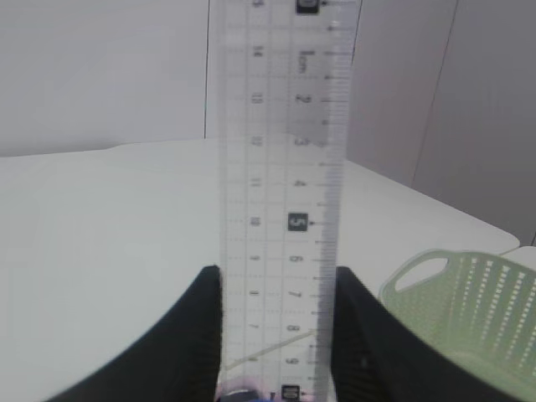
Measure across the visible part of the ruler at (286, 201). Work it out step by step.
True size ≈ 3.0 cm
Edges: (221, 201), (338, 201)
Size in pixels = 338 − 221 = 117 px
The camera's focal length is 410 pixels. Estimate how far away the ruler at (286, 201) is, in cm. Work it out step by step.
Depth = focal length × true size ÷ size in pixels = 410 × 3.0 ÷ 117 = 10.5 cm
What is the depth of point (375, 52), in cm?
103.4
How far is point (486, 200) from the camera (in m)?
1.11
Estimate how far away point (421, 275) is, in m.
0.46
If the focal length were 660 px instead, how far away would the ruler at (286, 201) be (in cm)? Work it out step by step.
Depth = focal length × true size ÷ size in pixels = 660 × 3.0 ÷ 117 = 16.9 cm
